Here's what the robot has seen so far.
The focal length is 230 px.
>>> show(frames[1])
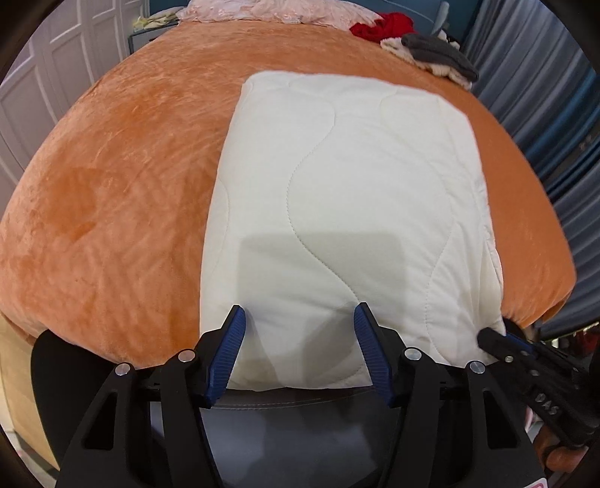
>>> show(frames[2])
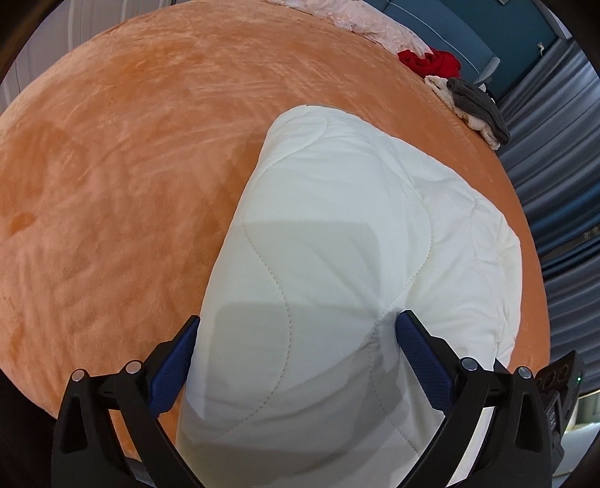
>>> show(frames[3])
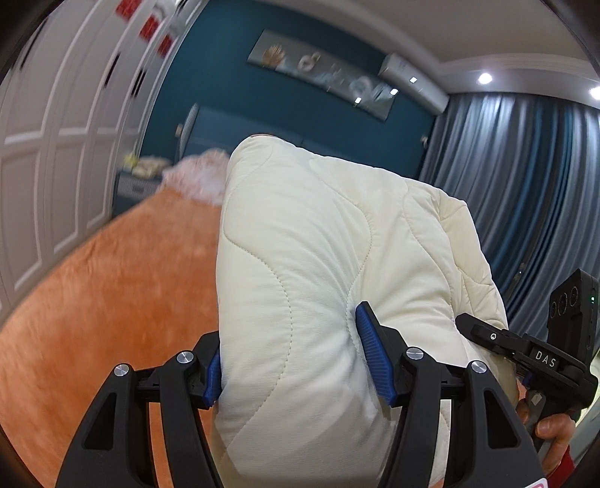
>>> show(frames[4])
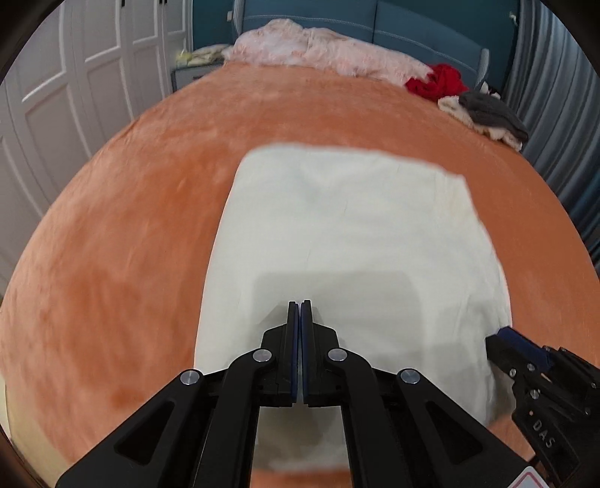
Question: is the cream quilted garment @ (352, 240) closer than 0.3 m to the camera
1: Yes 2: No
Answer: 1

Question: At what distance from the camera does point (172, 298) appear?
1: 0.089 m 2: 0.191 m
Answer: 2

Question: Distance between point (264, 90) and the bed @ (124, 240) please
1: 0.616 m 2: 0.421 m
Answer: 1

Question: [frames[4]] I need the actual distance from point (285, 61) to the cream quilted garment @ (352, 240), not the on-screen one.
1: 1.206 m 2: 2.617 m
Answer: 1

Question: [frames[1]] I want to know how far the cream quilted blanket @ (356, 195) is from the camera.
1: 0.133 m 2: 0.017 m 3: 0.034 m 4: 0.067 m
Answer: 1

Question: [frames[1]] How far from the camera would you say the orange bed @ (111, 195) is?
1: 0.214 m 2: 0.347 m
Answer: 1

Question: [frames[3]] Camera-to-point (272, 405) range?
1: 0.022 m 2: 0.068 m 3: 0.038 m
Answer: 2

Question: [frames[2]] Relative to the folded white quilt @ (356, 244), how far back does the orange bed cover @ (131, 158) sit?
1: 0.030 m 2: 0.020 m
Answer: 1

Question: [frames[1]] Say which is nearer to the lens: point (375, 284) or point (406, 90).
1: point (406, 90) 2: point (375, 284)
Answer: 2

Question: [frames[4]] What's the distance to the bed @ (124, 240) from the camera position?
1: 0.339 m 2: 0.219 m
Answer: 2

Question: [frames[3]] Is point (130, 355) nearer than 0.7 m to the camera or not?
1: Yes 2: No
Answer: 1

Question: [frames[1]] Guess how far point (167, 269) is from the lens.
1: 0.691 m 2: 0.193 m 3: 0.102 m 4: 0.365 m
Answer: 2

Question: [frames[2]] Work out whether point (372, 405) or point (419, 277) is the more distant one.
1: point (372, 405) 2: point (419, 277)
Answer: 2

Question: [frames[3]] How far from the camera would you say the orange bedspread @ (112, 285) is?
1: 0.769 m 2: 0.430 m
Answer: 2

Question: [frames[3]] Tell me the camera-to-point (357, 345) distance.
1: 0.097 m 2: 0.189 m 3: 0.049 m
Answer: 1

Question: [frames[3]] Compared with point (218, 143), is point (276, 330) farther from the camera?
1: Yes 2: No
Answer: 2

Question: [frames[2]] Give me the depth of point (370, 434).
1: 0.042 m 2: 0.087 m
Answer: 2

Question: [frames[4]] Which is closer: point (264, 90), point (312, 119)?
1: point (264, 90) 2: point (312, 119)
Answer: 2

